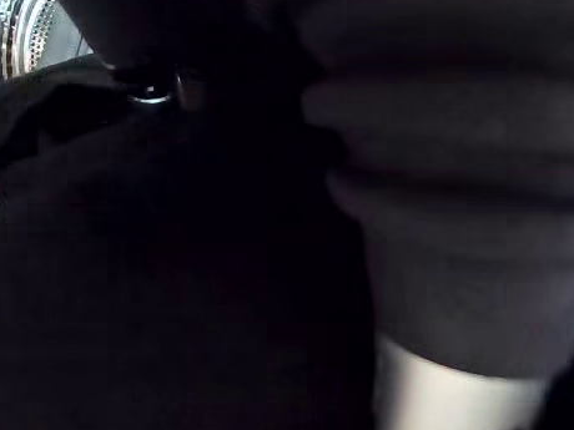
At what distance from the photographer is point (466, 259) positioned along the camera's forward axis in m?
0.062

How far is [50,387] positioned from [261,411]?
1.89 inches

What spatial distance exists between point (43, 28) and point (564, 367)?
661 millimetres

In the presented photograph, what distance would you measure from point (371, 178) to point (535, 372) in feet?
0.153

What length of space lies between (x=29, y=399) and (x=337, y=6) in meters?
0.100

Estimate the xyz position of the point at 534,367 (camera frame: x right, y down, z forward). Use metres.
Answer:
(0.045, 0.028, 0.068)

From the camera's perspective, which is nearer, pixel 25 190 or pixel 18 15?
pixel 25 190

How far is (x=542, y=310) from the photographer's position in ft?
0.207

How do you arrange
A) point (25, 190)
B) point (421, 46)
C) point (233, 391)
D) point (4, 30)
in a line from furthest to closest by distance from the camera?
point (4, 30), point (25, 190), point (233, 391), point (421, 46)

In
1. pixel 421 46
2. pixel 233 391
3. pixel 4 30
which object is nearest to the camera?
pixel 421 46

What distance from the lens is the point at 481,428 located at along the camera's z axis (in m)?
0.071

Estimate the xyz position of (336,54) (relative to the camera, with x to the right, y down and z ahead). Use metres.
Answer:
(0.008, -0.026, 0.064)

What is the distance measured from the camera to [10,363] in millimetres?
84

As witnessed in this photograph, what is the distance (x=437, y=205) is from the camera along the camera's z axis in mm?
62

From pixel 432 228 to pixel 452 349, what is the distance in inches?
1.03

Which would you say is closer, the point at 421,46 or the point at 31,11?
the point at 421,46

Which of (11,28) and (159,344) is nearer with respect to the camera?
(159,344)

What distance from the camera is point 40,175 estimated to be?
11.2cm

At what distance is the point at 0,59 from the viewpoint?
0.508 meters

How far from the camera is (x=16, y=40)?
1.698ft

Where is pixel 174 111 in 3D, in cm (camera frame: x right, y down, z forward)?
(-3.5, -3.2, 11.9)

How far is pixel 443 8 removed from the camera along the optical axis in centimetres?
5.4
